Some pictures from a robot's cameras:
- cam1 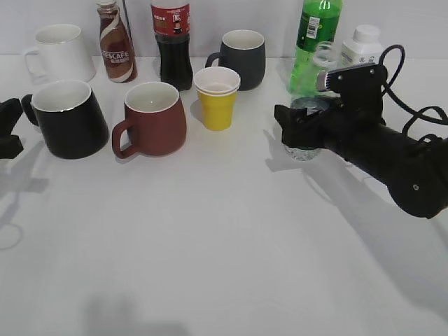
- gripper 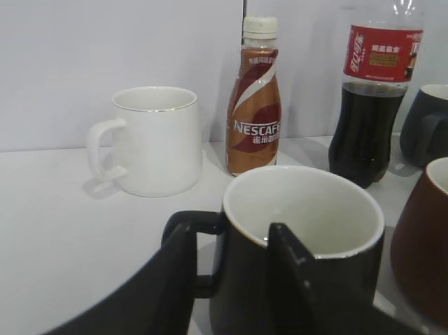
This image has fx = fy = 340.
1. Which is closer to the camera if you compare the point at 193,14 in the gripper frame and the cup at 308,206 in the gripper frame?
The cup at 308,206 in the gripper frame.
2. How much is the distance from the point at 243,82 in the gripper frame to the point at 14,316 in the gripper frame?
25.6 cm.
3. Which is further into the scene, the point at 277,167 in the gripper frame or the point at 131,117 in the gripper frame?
The point at 131,117 in the gripper frame.
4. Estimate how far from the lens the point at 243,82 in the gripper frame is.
33.5 cm.
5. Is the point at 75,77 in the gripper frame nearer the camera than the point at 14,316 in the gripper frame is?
No.
